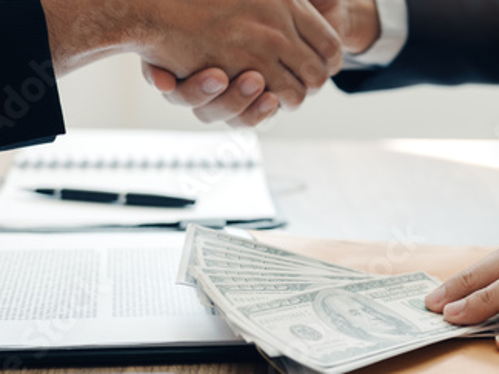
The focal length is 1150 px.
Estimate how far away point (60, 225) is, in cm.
76.8
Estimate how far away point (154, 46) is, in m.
0.868
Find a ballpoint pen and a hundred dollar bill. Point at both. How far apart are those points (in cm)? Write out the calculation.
Ballpoint pen: pixel (114, 197), depth ~ 81.6 cm
Hundred dollar bill: pixel (237, 242), depth ~ 69.3 cm
Offset in the image plane ~ 9.5 cm
Depth offset = 81.6 - 69.3 = 12.3 cm
Straight-line distance = sqrt(offset in the image plane**2 + depth offset**2) = sqrt(9.5**2 + 12.3**2) = 15.5 cm
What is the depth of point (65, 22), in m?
0.765
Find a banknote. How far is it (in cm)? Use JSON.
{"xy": [345, 322], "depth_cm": 61.8}
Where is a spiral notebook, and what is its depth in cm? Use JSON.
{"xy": [137, 170], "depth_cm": 90.8}
